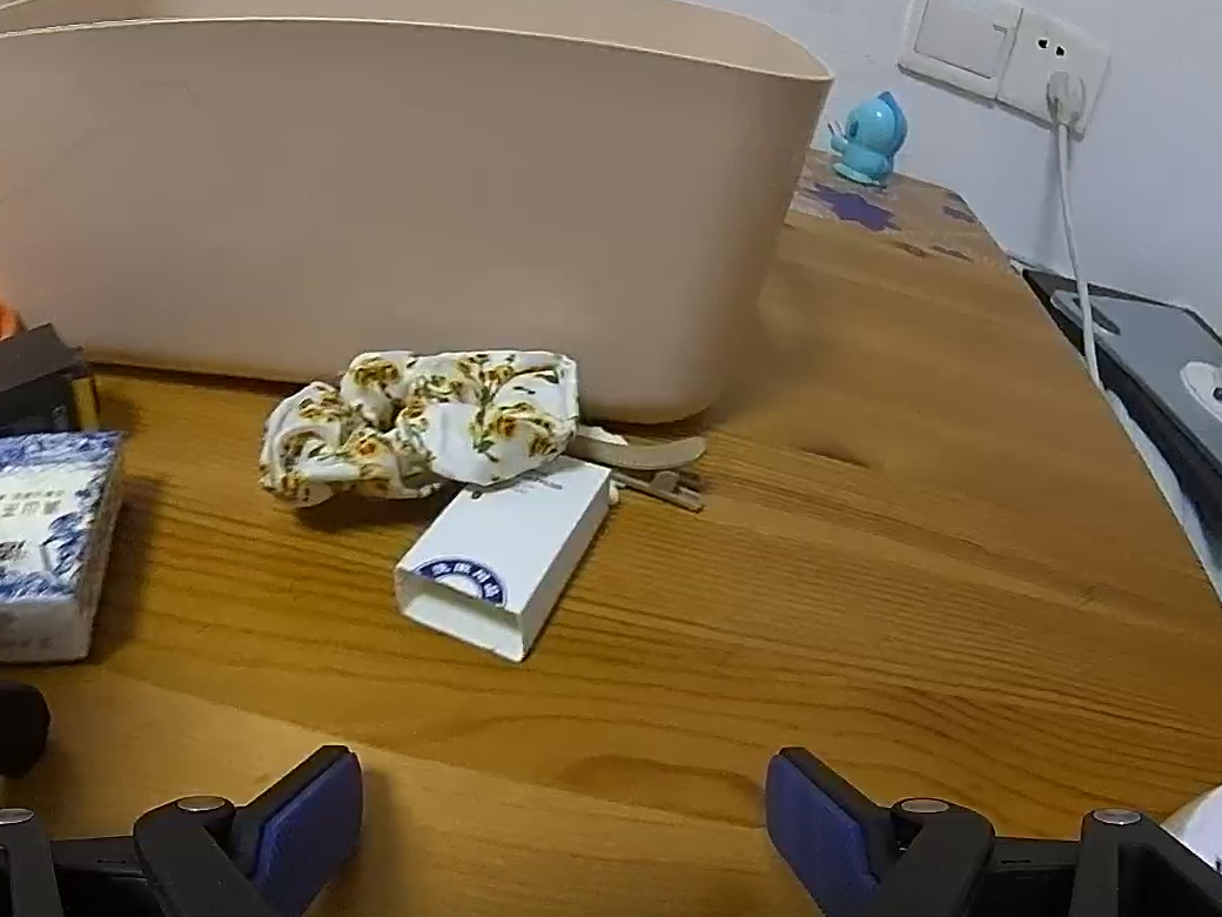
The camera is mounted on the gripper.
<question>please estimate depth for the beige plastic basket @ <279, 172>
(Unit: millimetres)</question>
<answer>200 millimetres</answer>
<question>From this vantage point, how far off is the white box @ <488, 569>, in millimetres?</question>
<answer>192 millimetres</answer>
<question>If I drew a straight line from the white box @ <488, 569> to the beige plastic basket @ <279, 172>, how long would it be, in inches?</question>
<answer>4.6 inches</answer>
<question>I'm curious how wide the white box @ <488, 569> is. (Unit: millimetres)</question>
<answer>32 millimetres</answer>
